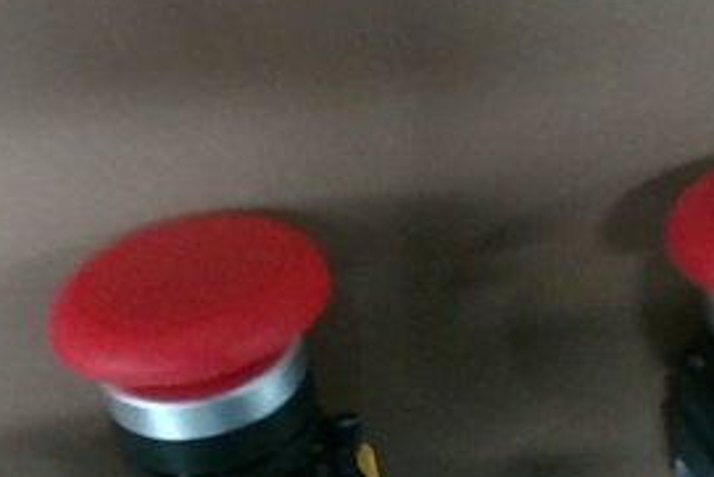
**How much jaw opening does the red button at (188, 307) require? [centimeters] Leave out the unit.**
3.7

